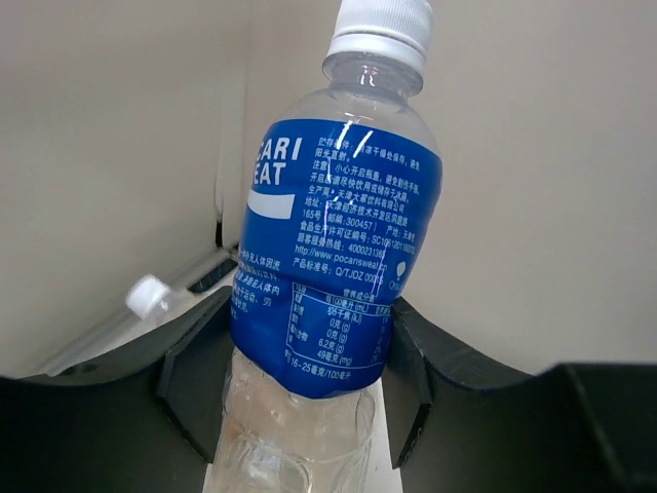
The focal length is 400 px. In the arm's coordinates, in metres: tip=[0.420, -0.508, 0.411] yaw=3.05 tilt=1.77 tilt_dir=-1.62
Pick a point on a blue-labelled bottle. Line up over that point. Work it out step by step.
Blue-labelled bottle: at (347, 172)
Where the gripper would land: (306, 295)
Offset right in the picture ≈ 0.001 m
Offset up in the picture ≈ -0.014 m (measured parallel to the ground, though from here the point appears above the landing spot)
Picture right, in the arm's axes = (cos(yaw), sin(yaw)) = (cos(3.05), sin(3.05)) = (-0.996, 0.091)
Picture up, in the arm's axes = (-sin(yaw), cos(yaw)) = (-0.091, -0.996)
Move = offset right × picture right + offset up × picture up = 0.001 × (-0.996, 0.091) + (-0.014) × (-0.091, -0.996) = (0.000, 0.014) m
New position = tip + move = (0.420, -0.508) + (0.000, 0.014) = (0.420, -0.494) m
Distance to move = √(0.000² + 0.014²) = 0.014 m
Lined up before the move (within 0.02 m)? 0.014 < 0.02, so yes
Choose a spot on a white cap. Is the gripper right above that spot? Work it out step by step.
White cap: at (393, 30)
Where the gripper would land: (306, 295)
Offset right in the picture ≈ 0.009 m
Offset up in the picture ≈ 0.020 m
Picture right, in the arm's axes = (cos(yaw), sin(yaw)) = (cos(3.05), sin(3.05)) = (-0.996, 0.091)
Picture up, in the arm's axes = (-sin(yaw), cos(yaw)) = (-0.091, -0.996)
Move = offset right × picture right + offset up × picture up = 0.009 × (-0.996, 0.091) + 0.020 × (-0.091, -0.996) = (-0.011, -0.019) m
New position = tip + move = (0.420, -0.508) + (-0.011, -0.019) = (0.409, -0.527) m
Distance to move = √((-0.011)² + (-0.019)²) = 0.022 m
Lined up (within 0.02 m)? 0.022 ≥ 0.02, so no
